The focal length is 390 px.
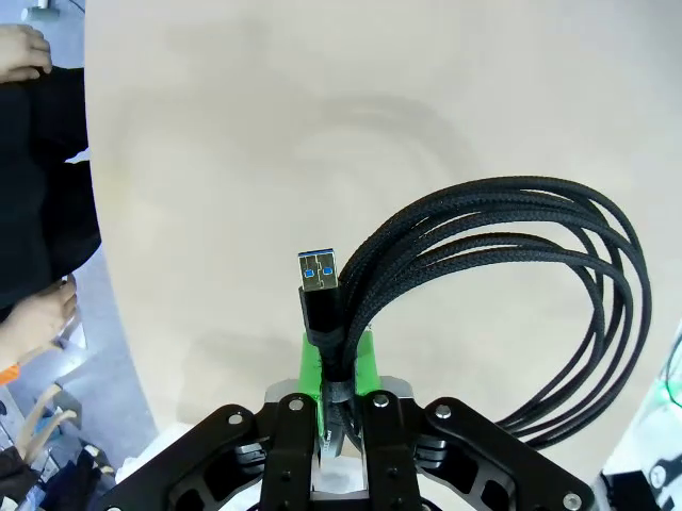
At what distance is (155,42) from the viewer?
0.864ft

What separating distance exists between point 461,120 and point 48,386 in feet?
9.613

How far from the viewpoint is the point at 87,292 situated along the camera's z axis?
5.254ft

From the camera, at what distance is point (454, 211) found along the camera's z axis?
0.429 ft

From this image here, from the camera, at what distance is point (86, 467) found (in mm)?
2183

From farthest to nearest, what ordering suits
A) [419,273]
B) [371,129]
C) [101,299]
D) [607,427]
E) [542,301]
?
1. [101,299]
2. [607,427]
3. [542,301]
4. [371,129]
5. [419,273]

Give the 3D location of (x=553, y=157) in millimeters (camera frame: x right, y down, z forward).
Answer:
(159, -78, 251)

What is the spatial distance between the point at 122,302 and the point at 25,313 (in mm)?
252

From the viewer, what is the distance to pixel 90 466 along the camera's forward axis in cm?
220.3

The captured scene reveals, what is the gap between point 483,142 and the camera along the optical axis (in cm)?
25.8

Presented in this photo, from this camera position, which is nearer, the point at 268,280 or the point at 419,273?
the point at 419,273

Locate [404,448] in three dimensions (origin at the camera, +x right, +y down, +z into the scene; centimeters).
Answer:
(1.6, 4.7, 8.8)

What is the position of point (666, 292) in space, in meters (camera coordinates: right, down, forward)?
(0.307, 0.029, 0.270)

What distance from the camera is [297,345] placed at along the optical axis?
1.161 ft

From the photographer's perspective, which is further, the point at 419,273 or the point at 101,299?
the point at 101,299

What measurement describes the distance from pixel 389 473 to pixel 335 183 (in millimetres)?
235

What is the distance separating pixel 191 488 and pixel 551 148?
0.962 ft

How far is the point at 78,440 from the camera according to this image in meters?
2.259

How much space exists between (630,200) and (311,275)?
0.921 feet

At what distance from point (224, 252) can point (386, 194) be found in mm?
149

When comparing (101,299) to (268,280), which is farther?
(101,299)

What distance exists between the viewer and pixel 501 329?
31.3 centimetres

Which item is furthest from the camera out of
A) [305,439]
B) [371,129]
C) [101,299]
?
[101,299]
